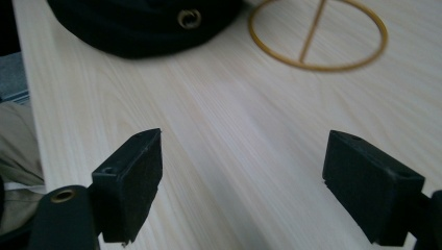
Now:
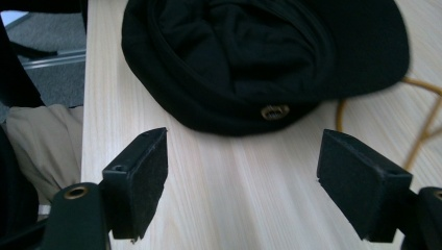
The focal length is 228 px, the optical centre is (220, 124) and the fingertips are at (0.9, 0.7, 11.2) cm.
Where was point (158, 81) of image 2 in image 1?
[87, 21]
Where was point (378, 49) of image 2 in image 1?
out of view
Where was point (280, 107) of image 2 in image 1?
[192, 12]
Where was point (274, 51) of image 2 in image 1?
out of view
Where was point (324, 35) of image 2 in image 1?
out of view
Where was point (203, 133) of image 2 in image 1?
[140, 59]
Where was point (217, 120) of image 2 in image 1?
[145, 39]
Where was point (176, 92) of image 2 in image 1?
[104, 25]
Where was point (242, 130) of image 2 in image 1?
[170, 45]
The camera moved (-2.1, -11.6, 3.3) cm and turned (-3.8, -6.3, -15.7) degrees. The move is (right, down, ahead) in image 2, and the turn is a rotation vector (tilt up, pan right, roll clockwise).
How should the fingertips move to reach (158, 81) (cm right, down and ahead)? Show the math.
Match in image 1: (87, 21)
Lens distortion: small
Without the rotation = (87, 21) rotated by (3.8, 6.3, 15.7) degrees = (148, -21)
Parallax in y = -21 - 81 = -102 px
Pixels from centre = -21 - 124 = -145 px
Depth = (focal length * move down - pixels from centre * move ahead) / parallax = (228 * (-11.6) - (-145) * 3.3) / (-102) = (-2644.8 - (-478.5)) / (-102) = -2166.3 / (-102) = 21.2 cm
Right of the camera = (x - centre x) * depth / focal length = (158 - 220) * 21.2 / 228 = -5.8 cm
Down from the camera = (y - centre y) * depth / focal length = (81 - 124) * 21.2 / 228 = -4.0 cm
From the fingertips = (right, down, depth) - fingertips = (-5.8, -4.0, 21.2) - (0.9, 0.7, 11.2) = (-6.7, -4.7, 10.0) cm
Between the fingers? no
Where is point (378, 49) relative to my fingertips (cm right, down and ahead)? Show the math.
Match in image 1: out of view, so can't triangulate
Depth by eye ~ 19.9 cm
Right of the camera ~ 14.0 cm
Down from the camera ~ -6.7 cm
From the fingertips = (right, down, depth) - fingertips = (14.0, -6.7, 19.9) - (0.9, 0.7, 11.2) = (13.1, -7.4, 8.7) cm
Between the fingers? no
